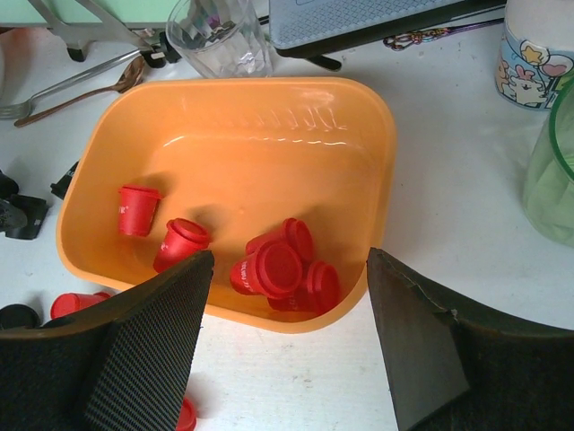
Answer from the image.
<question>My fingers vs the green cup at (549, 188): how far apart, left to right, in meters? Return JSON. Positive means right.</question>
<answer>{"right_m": 0.135}</answer>
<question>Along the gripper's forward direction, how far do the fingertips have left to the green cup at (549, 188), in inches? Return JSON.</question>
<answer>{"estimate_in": 1.6}</answer>
